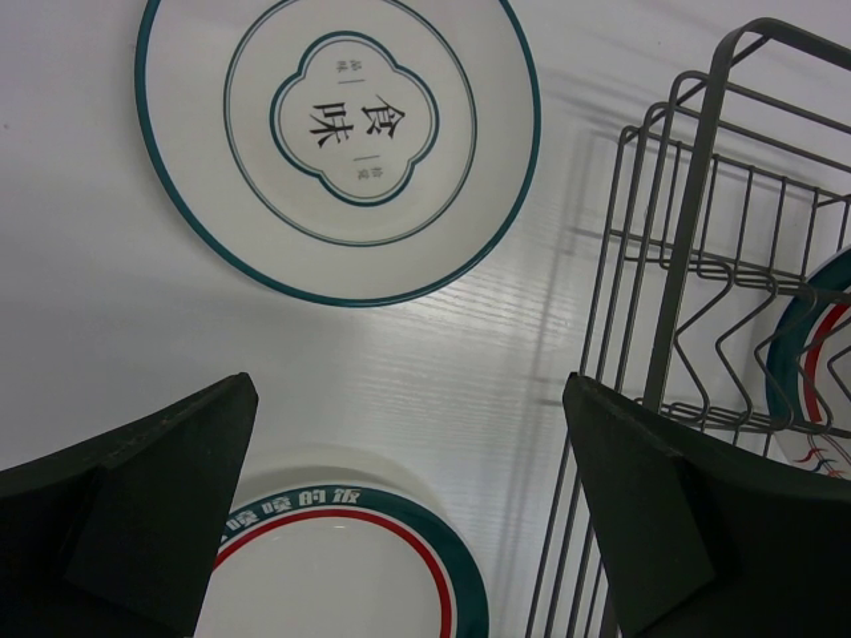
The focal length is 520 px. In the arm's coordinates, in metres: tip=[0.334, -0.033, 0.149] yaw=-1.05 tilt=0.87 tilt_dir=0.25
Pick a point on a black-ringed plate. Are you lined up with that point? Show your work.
Black-ringed plate: pixel (339, 133)
Spot straight below the gripper: (337, 344)
Gap right in the picture ~ 0.001 m
Gap up in the picture ~ 0.111 m
Picture right, in the arm's axes = (cos(yaw), sin(yaw)) = (cos(-1.05), sin(-1.05)) = (0.498, -0.867)
Picture up, in the arm's axes = (-sin(yaw), cos(yaw)) = (0.867, 0.498)
Move = gap right * picture right + gap up * picture up = 0.001 * (0.498, -0.867) + 0.111 * (0.867, 0.498) = (0.097, 0.054) m
New position = tip + move = (0.334, -0.033) + (0.097, 0.054) = (0.431, 0.021) m
Length of the move = sqrt(0.097**2 + 0.054**2) = 0.111 m
Lined up (within 0.02 m)? 0.111 >= 0.02, so no
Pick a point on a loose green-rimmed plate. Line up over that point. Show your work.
Loose green-rimmed plate: pixel (339, 573)
Spot straight below the gripper: (337, 344)
Gap right in the picture ~ -0.001 m
Gap up in the picture ~ -0.130 m
Picture right, in the arm's axes = (cos(yaw), sin(yaw)) = (cos(-1.05), sin(-1.05)) = (0.498, -0.867)
Picture up, in the arm's axes = (-sin(yaw), cos(yaw)) = (0.867, 0.498)
Move = gap right * picture right + gap up * picture up = -0.001 * (0.498, -0.867) + (-0.130) * (0.867, 0.498) = (-0.113, -0.064) m
New position = tip + move = (0.334, -0.033) + (-0.113, -0.064) = (0.221, -0.097) m
Length of the move = sqrt((-0.113)**2 + (-0.064)**2) = 0.130 m
Lined up already (within 0.02 m)? 0.130 >= 0.02, so no
